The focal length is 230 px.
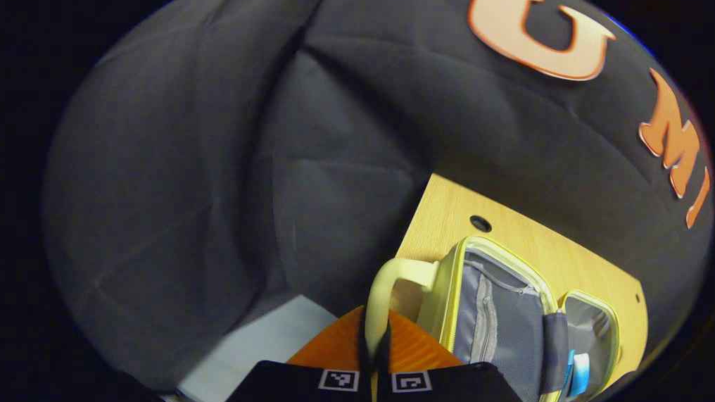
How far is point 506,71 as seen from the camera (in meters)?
0.285

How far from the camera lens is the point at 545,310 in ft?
0.653

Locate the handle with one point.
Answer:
[387,293]

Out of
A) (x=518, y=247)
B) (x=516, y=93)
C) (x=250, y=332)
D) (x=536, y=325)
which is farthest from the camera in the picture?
(x=250, y=332)

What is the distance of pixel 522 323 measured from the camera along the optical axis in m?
0.184

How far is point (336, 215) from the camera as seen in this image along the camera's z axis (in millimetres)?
596

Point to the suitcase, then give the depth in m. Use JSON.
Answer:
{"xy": [510, 321], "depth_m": 0.187}

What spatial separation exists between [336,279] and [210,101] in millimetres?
648

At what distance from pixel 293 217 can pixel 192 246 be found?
0.942ft

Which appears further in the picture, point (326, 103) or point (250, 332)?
point (250, 332)

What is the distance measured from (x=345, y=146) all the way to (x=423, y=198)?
0.227 metres

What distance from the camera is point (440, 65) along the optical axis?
1.128ft

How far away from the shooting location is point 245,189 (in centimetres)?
45.4

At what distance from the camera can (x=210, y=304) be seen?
0.436m

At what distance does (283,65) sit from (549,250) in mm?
785

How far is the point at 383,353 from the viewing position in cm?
8.2

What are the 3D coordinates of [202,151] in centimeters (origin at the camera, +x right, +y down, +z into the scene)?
(-27.9, -10.2, 32.0)

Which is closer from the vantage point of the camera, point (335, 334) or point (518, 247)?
point (335, 334)

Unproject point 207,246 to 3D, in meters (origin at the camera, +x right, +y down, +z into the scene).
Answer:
(-0.331, 0.108, 0.400)
